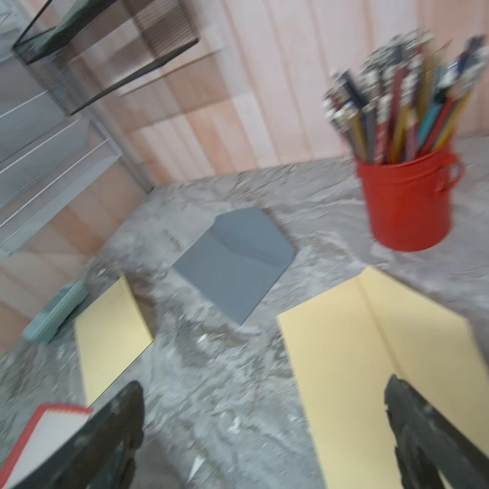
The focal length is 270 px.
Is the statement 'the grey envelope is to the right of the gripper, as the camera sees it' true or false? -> false
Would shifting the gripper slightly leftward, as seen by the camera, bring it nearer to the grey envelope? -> yes
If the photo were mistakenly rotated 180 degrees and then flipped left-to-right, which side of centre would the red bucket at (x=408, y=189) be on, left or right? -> right
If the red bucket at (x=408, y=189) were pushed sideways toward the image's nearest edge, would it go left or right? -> right
